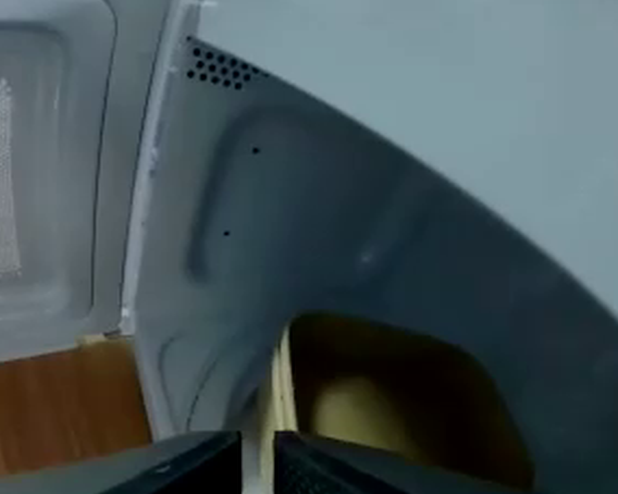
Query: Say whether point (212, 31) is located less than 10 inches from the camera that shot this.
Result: Yes.
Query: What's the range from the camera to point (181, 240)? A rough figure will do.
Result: 8 inches.
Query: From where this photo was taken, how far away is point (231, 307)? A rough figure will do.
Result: 9 inches.
